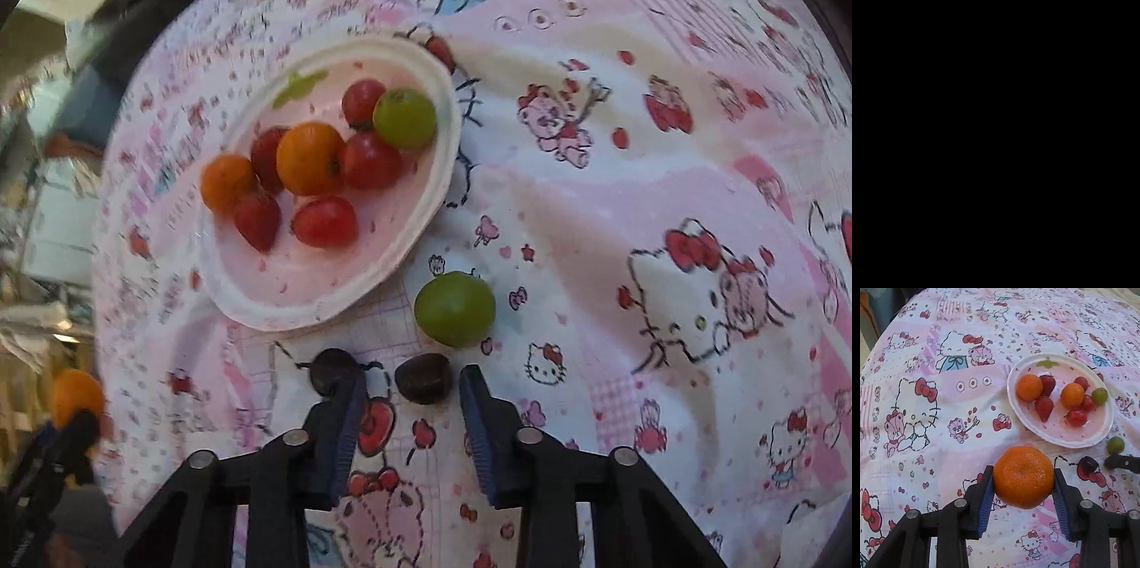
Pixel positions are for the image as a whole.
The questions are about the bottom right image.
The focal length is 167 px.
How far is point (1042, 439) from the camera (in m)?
0.25
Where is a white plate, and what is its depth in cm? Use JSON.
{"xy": [1102, 432], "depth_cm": 25.7}
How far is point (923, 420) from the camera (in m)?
0.22
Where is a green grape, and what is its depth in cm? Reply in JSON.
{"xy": [1115, 445], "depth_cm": 25.0}
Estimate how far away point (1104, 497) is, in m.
0.21
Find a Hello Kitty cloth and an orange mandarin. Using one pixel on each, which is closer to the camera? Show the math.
Hello Kitty cloth: at (927, 397), depth ≈ 22.9 cm
Orange mandarin: at (1023, 476), depth ≈ 9.6 cm
Comparison: 9.6 < 22.9
Closer to the camera: orange mandarin
